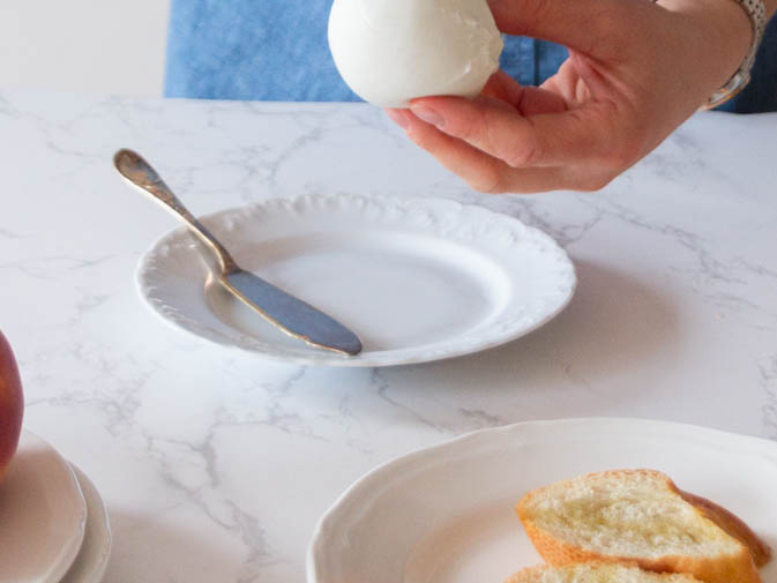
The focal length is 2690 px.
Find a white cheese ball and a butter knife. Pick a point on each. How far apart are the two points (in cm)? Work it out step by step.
White cheese ball: at (411, 25), depth ≈ 122.3 cm
Butter knife: at (236, 275), depth ≈ 123.5 cm
Difference in the image plane ≈ 14.0 cm
Depth difference = 123.5 - 122.3 = 1.2 cm
Total distance = √(difference in the image plane² + depth difference²) = √(14.0² + 1.2²) = 14.1 cm
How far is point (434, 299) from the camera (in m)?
1.254
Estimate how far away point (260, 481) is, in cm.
108.1
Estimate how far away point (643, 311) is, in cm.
124.4
